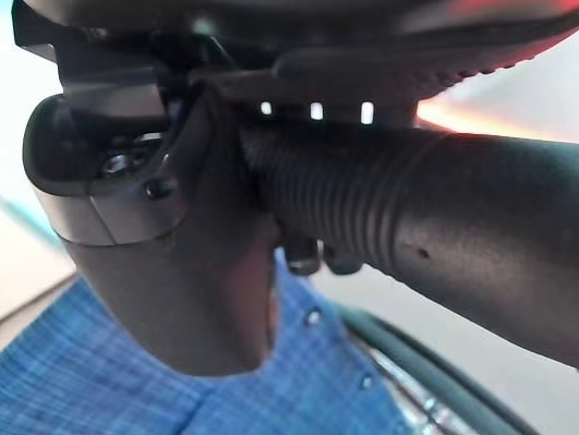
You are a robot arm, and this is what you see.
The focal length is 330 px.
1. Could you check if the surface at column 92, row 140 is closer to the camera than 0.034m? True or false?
False
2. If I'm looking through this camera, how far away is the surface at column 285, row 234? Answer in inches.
Looks like 3.7in.
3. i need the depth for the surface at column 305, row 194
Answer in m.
About 0.073m from the camera.
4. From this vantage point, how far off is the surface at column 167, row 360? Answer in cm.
Its depth is about 8.1cm.
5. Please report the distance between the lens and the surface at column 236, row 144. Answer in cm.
Roughly 7.0cm.
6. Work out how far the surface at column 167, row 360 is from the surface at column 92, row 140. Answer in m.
Looks like 0.053m.
